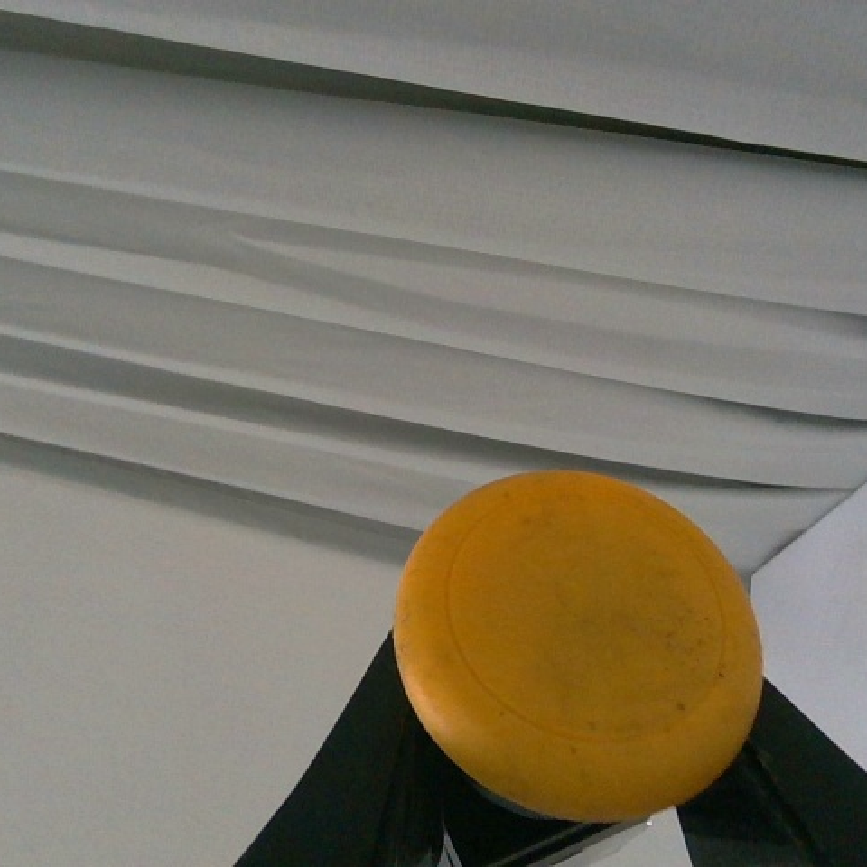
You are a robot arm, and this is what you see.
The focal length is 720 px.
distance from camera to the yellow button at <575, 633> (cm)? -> 6.7 cm.
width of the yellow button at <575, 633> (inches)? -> 1.4 in.
